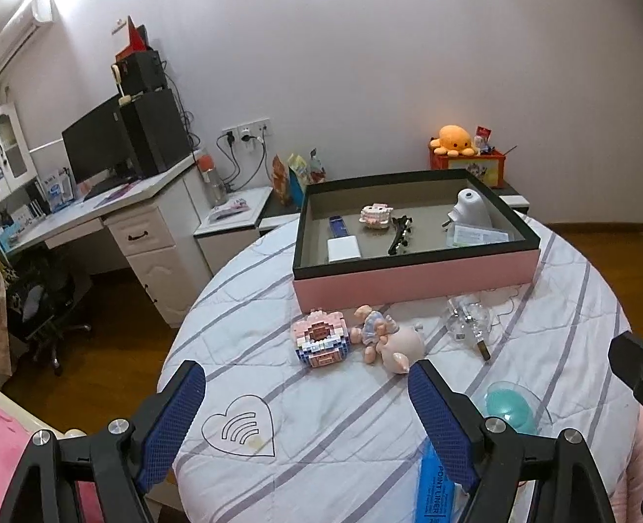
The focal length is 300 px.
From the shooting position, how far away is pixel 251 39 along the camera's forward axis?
3.538 ft

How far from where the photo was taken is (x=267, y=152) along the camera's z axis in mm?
1403

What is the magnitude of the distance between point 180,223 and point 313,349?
3.609 feet

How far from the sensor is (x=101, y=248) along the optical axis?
1.82m

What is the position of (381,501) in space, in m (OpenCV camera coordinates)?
(0.044, 0.163, 0.156)

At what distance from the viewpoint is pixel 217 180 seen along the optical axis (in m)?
1.39

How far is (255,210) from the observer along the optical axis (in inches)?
50.92

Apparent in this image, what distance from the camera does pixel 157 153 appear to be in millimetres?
1093

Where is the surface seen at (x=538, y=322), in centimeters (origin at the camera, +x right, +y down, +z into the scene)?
(22.8, 5.8, 25.0)

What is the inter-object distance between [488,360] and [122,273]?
93.47 inches

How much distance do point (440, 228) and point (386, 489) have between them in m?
0.35

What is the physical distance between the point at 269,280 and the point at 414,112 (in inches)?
48.72

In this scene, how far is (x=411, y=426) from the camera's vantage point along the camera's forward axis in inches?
7.92

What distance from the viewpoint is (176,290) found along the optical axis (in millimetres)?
1246

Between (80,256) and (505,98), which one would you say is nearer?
(505,98)

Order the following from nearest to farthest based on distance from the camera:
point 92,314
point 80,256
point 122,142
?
1. point 122,142
2. point 92,314
3. point 80,256

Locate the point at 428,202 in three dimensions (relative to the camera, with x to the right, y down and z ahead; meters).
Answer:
(0.182, -0.102, 0.485)

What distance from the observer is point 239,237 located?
124.5 centimetres

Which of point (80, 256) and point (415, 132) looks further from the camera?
point (80, 256)

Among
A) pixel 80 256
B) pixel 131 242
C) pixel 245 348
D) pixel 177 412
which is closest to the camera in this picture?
pixel 177 412

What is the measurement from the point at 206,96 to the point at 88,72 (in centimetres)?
84.7

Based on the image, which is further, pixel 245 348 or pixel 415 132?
pixel 415 132

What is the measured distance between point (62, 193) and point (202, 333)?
6.809 ft
